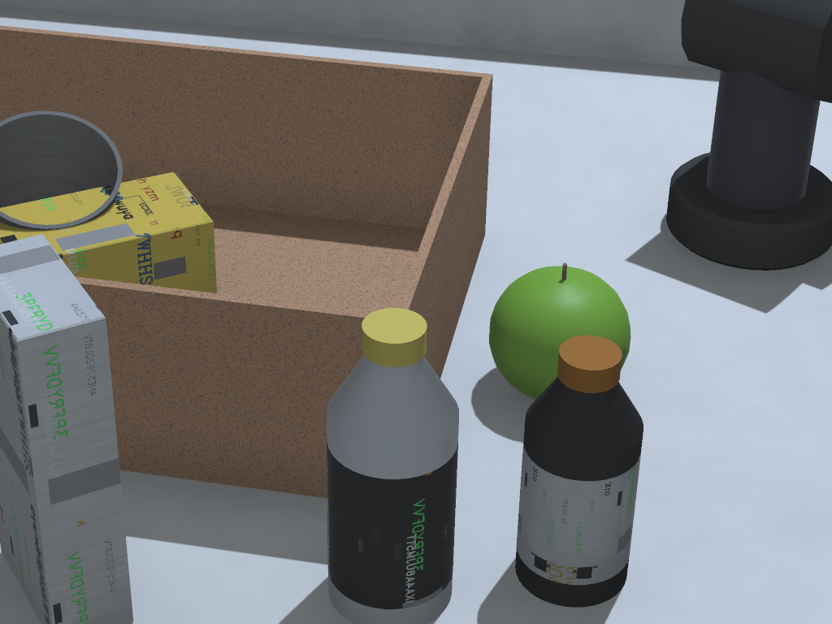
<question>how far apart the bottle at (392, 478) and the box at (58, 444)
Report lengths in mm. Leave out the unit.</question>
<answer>153</answer>
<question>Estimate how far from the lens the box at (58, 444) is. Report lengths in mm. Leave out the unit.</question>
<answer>784</answer>
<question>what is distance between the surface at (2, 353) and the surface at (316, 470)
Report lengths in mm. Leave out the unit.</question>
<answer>217</answer>
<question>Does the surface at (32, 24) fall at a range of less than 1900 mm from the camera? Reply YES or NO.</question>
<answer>YES</answer>
